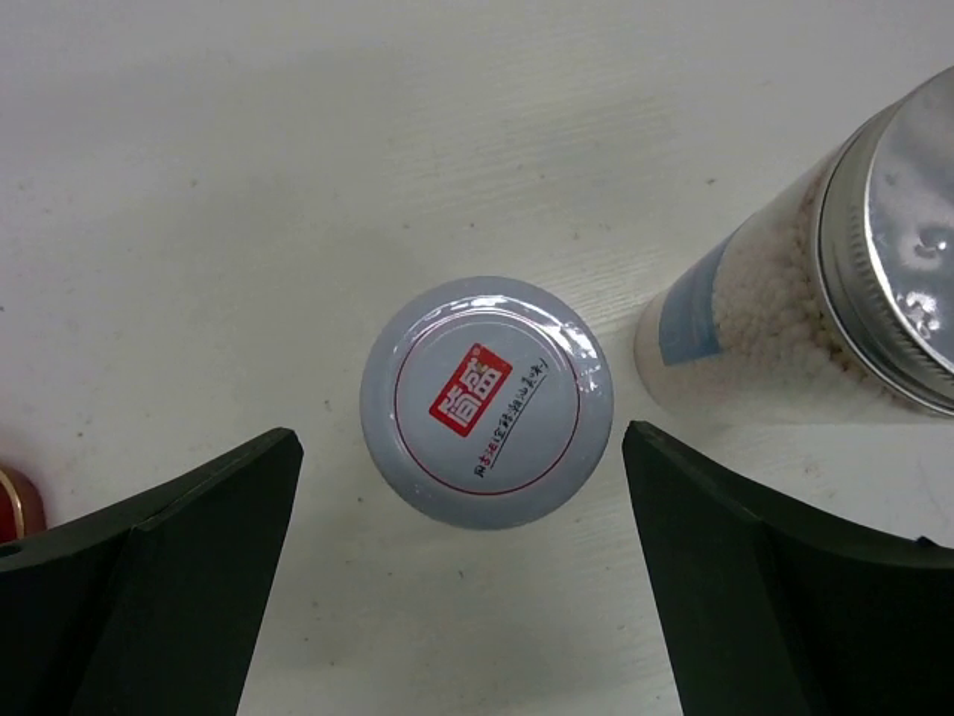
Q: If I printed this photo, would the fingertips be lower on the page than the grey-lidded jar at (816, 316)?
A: Yes.
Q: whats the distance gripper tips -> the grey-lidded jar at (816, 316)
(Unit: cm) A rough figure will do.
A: From the fingertips, the distance to the grey-lidded jar at (816, 316) comes to 8 centimetres.
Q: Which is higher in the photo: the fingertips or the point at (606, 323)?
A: In the photo, the point at (606, 323) appears higher than the fingertips.
